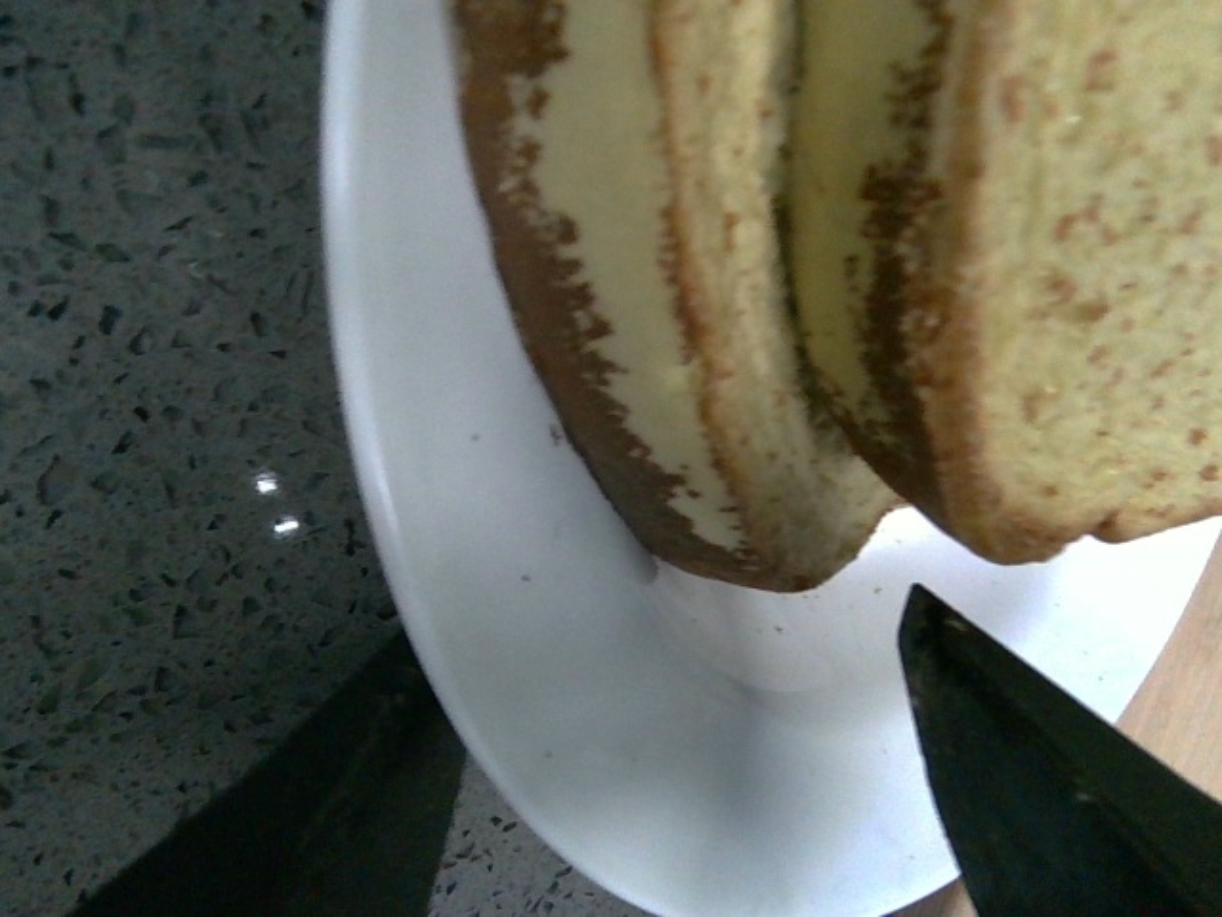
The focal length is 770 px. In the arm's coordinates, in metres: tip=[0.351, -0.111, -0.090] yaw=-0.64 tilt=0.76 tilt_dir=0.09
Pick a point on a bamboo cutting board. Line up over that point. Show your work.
Bamboo cutting board: at (1173, 717)
Going straight down, the gripper lands at: (676, 630)
Error right in the image ≈ 0.204 m
Error up in the image ≈ -0.055 m
Image right, in the arm's axes = (cos(yaw), sin(yaw)) = (cos(-0.64), sin(-0.64)) = (0.802, -0.597)
Image up, in the arm's axes = (-sin(yaw), cos(yaw)) = (0.597, 0.802)
Move = error right · image right + error up · image up = 0.204 · (0.802, -0.597) + (-0.055) · (0.597, 0.802) = (0.131, -0.166) m
Target = tip + move = (0.351, -0.111) + (0.131, -0.166) = (0.482, -0.277) m
Length of the move = √(0.131² + (-0.166)²) = 0.211 m
Lined up already (within 0.02 m)? 0.211 ≥ 0.02, so no
